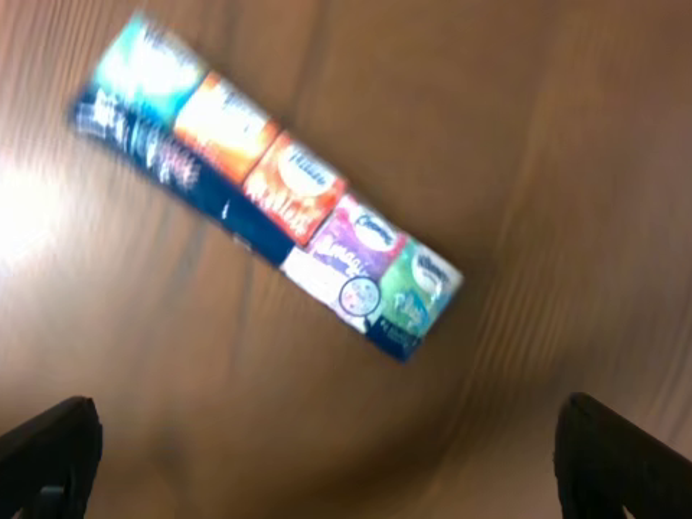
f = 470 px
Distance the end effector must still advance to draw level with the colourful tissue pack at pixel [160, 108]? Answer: 21cm
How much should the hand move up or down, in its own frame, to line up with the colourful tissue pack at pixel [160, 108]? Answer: 3cm up
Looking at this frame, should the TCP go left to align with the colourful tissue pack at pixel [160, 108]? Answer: yes
